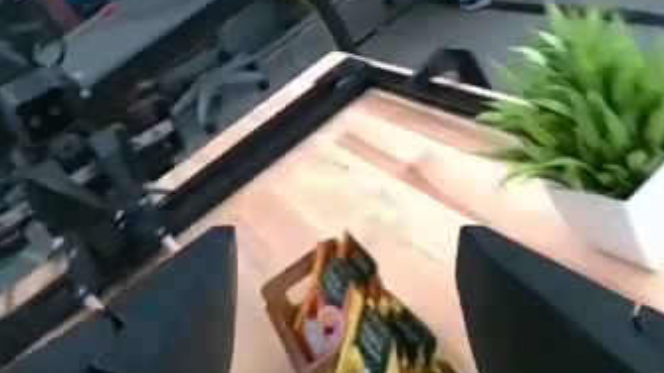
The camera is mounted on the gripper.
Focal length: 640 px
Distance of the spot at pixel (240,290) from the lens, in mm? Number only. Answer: 606
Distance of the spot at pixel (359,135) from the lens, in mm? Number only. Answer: 723
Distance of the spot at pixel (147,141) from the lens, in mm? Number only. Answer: 542
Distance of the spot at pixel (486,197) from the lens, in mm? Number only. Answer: 539
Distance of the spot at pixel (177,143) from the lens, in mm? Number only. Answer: 564
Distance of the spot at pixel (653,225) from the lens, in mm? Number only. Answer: 384
